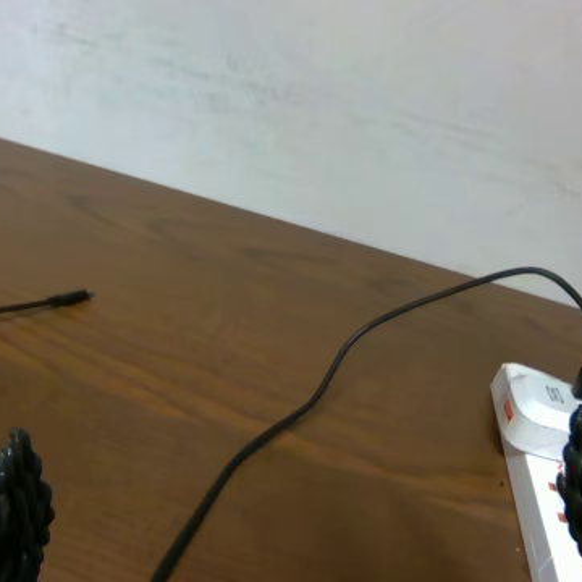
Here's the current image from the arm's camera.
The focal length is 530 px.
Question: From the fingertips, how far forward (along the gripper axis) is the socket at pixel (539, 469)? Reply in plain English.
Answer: In the gripper's forward direction, the gap from the tips to the socket at pixel (539, 469) measures 173 mm.

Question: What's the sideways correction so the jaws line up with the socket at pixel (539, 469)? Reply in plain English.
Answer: Centering the tool tip on the socket at pixel (539, 469) calls for a sideways translation of 150 mm right.

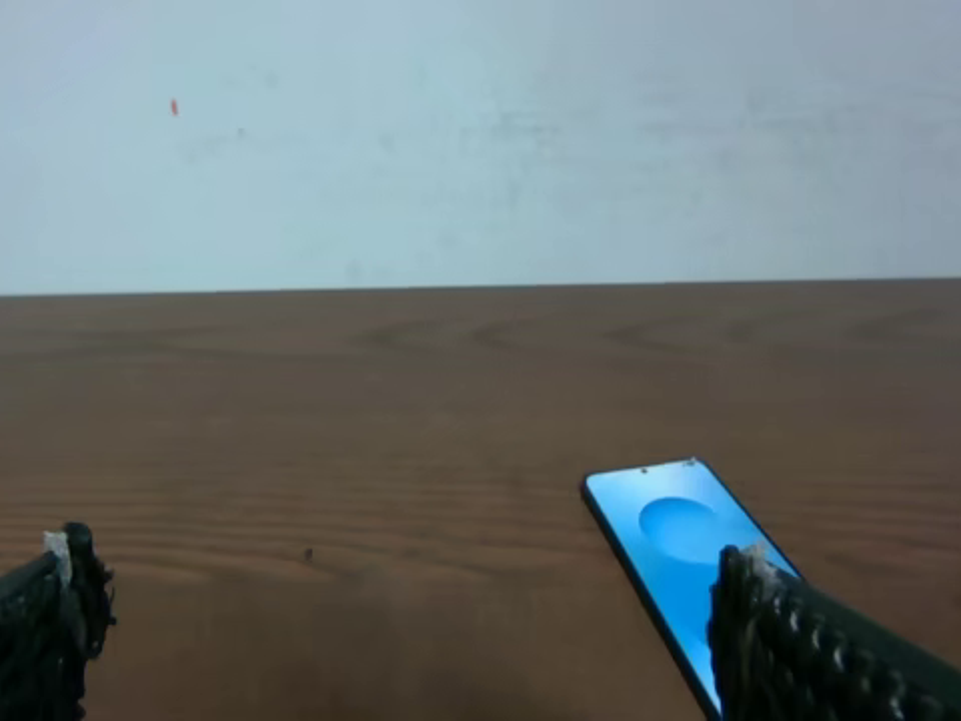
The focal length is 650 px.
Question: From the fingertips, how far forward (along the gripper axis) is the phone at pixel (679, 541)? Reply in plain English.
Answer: In the gripper's forward direction, the gap from the tips to the phone at pixel (679, 541) measures 177 mm.

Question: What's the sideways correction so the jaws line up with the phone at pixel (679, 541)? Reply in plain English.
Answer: Centering the tool tip on the phone at pixel (679, 541) calls for a sideways translation of 131 mm right.

